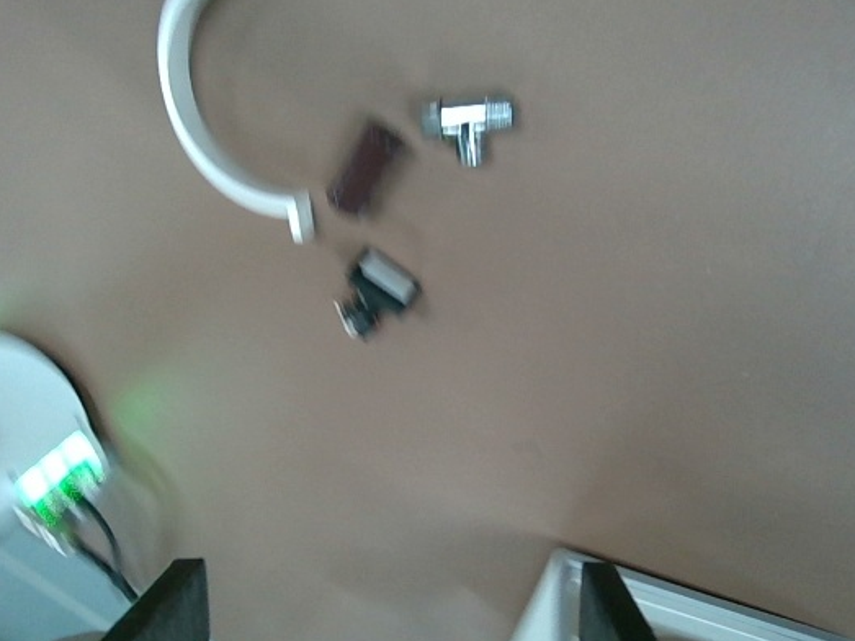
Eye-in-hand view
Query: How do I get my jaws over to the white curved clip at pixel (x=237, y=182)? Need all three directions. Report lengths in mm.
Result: 128 left, then 160 up, then 295 forward
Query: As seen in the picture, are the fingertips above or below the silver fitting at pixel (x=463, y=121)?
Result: below
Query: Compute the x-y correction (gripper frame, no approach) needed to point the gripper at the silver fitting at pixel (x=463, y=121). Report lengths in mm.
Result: 28 right, then 187 up
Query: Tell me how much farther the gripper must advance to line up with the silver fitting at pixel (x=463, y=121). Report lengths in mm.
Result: 245
